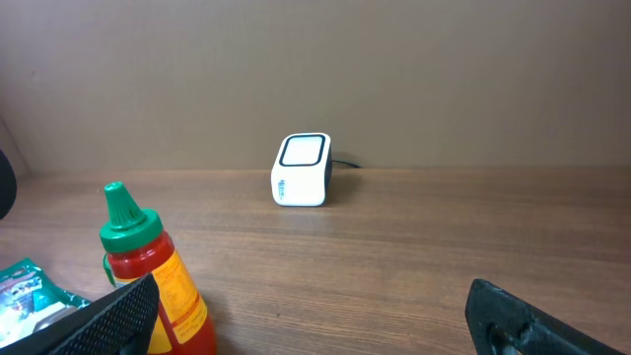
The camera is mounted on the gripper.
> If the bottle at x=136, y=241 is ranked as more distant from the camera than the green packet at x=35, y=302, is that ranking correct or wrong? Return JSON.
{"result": "wrong"}
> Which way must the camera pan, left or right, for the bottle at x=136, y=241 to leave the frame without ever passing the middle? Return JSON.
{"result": "right"}
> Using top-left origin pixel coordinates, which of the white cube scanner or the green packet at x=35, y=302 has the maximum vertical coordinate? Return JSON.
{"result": "the green packet"}
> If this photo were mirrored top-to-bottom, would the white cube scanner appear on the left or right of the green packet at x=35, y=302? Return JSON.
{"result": "right"}
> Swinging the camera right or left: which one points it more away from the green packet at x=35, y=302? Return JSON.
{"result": "right"}
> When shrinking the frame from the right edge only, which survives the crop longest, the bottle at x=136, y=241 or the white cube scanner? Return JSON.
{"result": "the bottle"}
